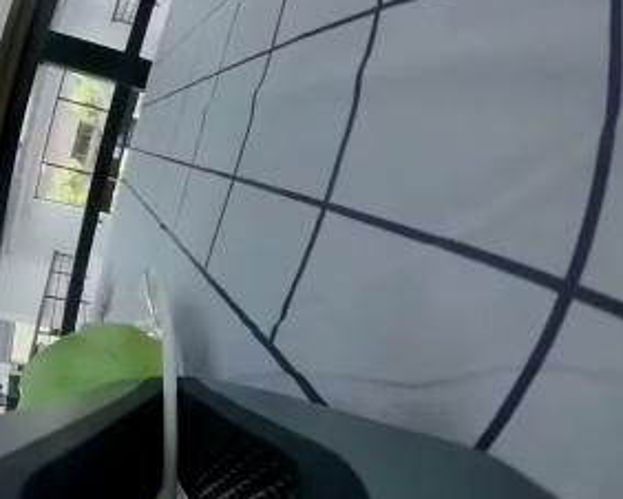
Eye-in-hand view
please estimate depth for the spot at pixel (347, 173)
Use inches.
4 inches.
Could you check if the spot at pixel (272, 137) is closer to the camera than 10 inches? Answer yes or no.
Yes.
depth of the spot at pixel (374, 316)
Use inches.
3 inches.
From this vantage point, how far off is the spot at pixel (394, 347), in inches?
3 inches.
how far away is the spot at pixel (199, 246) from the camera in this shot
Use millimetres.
174 millimetres.
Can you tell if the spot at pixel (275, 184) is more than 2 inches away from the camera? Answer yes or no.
Yes.
